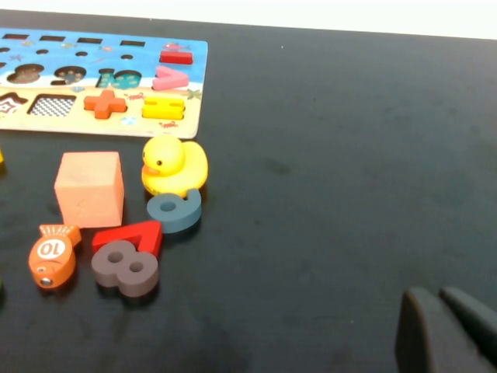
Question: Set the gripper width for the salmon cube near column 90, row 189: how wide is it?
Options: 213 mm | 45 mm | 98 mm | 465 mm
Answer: 45 mm

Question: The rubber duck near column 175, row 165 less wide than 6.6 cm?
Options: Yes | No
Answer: Yes

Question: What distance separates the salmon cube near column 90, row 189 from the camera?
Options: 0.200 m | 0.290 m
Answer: 0.290 m

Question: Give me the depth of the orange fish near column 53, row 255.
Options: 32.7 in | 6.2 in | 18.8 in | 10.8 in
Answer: 10.8 in

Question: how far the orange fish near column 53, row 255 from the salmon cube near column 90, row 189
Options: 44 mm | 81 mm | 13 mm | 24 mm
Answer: 44 mm

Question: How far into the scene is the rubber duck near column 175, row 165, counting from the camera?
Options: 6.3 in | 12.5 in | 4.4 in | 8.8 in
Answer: 12.5 in

